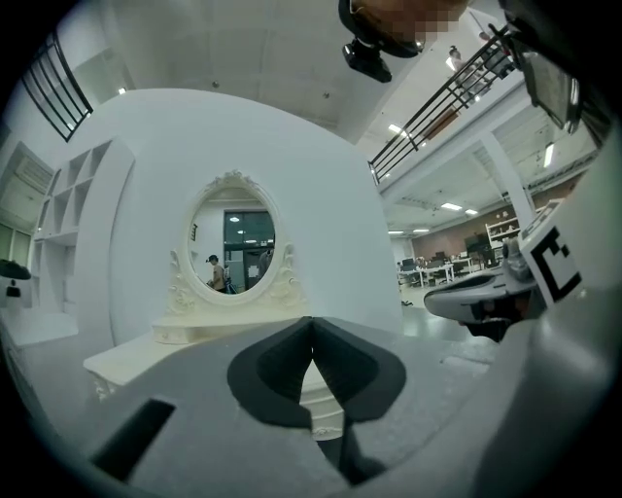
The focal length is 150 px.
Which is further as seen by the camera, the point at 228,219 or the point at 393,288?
the point at 393,288

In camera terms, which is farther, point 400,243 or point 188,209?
point 400,243

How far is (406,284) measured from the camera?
5.858 metres

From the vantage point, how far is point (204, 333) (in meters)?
0.493

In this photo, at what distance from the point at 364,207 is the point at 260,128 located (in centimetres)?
98.8

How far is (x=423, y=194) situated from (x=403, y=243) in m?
3.513

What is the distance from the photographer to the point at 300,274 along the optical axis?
75.6 cm

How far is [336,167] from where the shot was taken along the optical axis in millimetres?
1020

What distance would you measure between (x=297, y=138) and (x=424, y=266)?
6995mm

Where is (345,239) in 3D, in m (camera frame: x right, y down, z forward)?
(0.212, -0.050, 0.890)

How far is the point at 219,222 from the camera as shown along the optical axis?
70.1 cm

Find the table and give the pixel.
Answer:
[126,356]

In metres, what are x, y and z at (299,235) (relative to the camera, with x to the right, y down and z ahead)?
(-0.063, -0.066, 0.803)

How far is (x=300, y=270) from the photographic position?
29.95 inches

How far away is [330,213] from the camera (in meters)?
0.902

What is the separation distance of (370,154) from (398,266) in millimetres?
4827

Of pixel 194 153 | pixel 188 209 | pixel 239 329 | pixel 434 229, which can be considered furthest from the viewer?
pixel 434 229

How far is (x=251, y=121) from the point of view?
2.916 feet
